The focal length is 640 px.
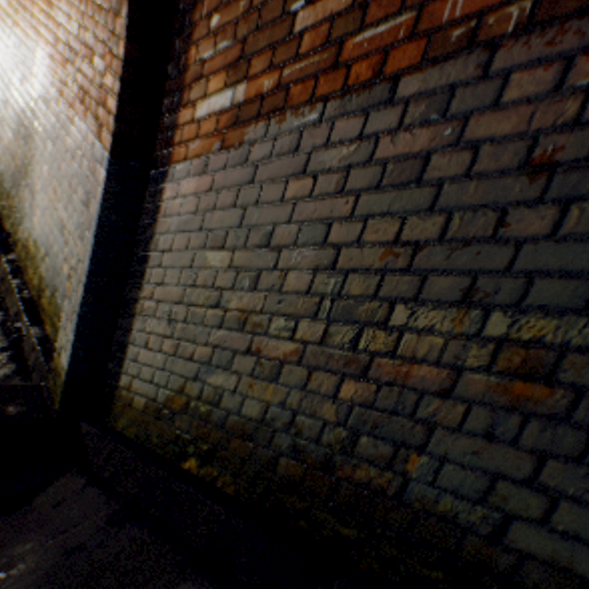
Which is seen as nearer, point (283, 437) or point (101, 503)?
point (283, 437)

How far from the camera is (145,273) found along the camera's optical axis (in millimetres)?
3422

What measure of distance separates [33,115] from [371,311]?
4.57 meters

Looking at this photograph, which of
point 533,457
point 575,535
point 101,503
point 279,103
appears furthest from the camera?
point 101,503

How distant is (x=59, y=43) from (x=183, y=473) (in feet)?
11.5

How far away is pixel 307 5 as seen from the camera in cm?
223

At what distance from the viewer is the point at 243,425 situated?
254 centimetres

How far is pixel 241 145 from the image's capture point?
2.62m

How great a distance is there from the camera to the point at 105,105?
10.8 ft

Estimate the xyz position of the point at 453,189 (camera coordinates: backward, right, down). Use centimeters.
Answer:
(-168, 43, -28)

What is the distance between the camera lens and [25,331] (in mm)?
5032

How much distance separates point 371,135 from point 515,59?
1.76ft

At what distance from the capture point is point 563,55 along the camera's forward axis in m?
1.41

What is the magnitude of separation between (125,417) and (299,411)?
1.66 m

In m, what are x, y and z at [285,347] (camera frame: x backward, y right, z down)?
(-2.32, -0.02, 0.19)

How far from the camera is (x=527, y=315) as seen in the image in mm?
1472

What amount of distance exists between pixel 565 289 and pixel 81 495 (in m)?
2.70

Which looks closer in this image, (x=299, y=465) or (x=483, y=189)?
(x=483, y=189)

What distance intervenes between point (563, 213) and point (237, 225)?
1490mm

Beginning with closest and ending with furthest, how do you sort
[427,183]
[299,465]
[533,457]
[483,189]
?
[533,457]
[483,189]
[427,183]
[299,465]

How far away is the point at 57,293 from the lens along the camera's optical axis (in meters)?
4.76

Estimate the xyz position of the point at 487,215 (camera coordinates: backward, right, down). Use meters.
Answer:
(-1.58, 0.49, -0.20)

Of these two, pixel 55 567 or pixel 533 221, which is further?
pixel 55 567
